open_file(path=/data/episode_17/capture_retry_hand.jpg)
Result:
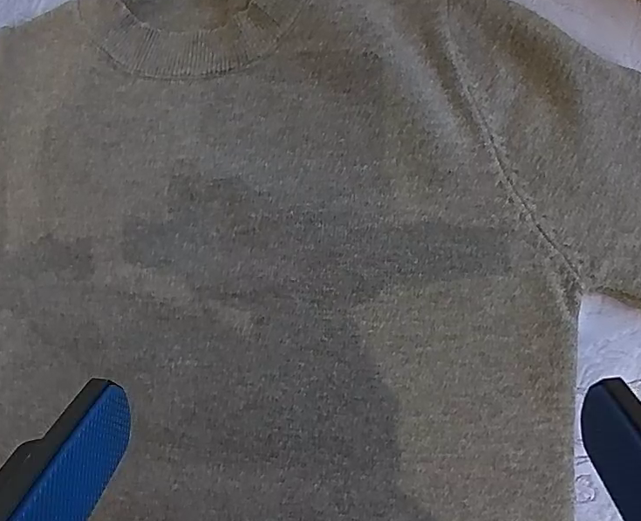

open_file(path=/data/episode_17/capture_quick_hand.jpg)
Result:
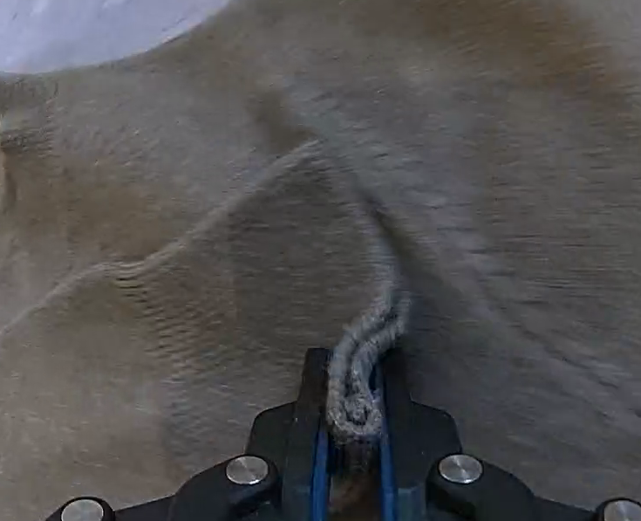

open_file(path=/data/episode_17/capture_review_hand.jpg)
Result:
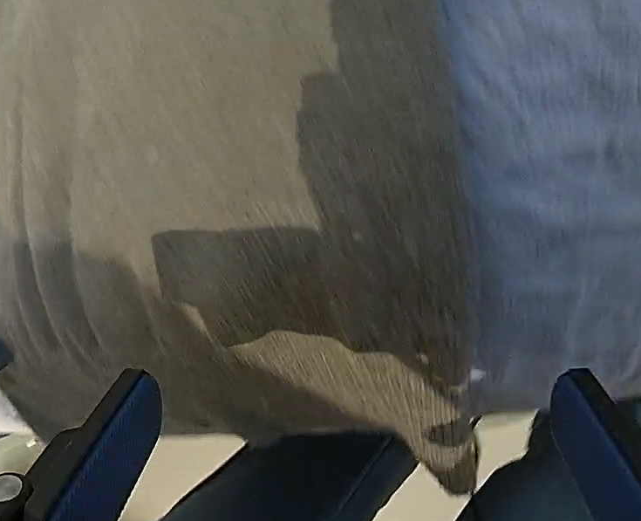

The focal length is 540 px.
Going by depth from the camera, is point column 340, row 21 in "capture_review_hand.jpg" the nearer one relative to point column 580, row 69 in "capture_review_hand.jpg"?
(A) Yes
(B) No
(B)
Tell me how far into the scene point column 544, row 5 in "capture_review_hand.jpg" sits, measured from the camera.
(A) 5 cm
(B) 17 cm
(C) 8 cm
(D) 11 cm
(D)
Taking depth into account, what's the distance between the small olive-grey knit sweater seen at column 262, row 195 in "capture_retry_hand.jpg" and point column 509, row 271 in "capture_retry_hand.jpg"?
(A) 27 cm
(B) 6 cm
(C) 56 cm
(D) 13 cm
(D)
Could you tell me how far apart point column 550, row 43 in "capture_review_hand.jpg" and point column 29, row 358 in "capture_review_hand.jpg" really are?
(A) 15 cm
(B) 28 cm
(B)
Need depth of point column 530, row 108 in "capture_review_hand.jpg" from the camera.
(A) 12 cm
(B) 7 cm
(A)
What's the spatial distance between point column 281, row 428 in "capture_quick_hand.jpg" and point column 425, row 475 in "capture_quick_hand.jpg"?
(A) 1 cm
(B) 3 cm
(B)
